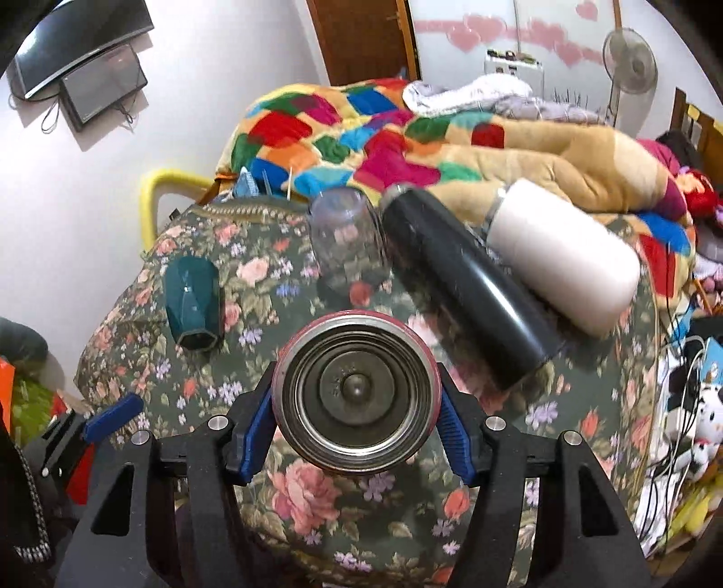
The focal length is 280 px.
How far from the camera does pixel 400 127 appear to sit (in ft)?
2.04

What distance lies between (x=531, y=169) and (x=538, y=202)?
1.179 ft

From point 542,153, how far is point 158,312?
2.535 feet

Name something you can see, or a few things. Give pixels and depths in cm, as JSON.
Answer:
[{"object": "red steel cup", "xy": [357, 391], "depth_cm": 9.9}, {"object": "white flask", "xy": [565, 253], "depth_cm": 16.0}, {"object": "black flask", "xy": [466, 290], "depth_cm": 18.4}]

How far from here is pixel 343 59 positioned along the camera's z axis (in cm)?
193.2

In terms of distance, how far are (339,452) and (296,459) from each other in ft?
0.44

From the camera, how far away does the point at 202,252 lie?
0.39m

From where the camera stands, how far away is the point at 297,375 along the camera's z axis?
9.6 cm

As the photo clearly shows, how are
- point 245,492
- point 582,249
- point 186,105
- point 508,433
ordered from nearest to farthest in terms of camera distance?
point 508,433 < point 582,249 < point 245,492 < point 186,105

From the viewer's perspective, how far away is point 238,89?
1.35 meters

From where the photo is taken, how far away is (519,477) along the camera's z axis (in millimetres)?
52

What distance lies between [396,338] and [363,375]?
0.73 inches

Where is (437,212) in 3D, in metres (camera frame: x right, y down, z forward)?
(0.072, -0.074, 0.222)

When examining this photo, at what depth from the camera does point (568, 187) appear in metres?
0.38

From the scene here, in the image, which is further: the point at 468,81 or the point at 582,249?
the point at 468,81

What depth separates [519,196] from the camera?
0.18 m

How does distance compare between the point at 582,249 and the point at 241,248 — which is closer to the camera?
the point at 582,249

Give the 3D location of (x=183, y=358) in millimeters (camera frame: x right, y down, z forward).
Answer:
(-198, 70, 281)
